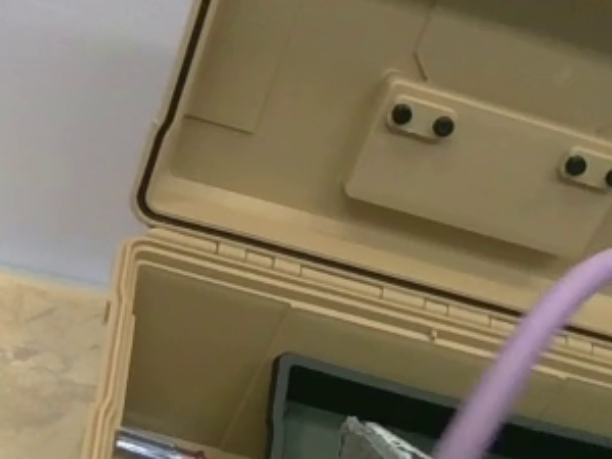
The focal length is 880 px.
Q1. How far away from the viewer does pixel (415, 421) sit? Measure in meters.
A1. approx. 0.642 meters

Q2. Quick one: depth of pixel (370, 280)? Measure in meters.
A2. approx. 0.619 meters

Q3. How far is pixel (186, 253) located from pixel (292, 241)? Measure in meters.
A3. approx. 0.076 meters

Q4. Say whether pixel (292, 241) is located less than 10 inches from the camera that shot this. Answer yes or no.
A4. no

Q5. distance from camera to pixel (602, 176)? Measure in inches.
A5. approx. 24.1 inches

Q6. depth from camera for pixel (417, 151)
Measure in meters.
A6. approx. 0.594 meters

